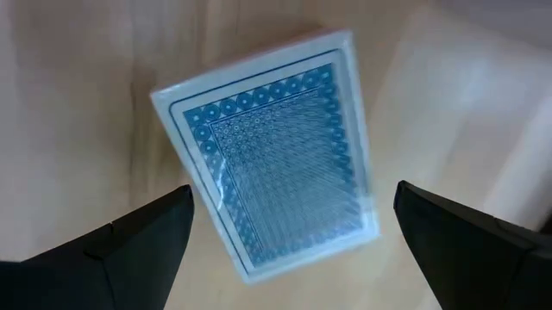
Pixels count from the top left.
the blue card deck near <276, 155> width, estimated: 6.5 cm.
the blue card deck near <276, 155> distance from lens: 10.1 cm.
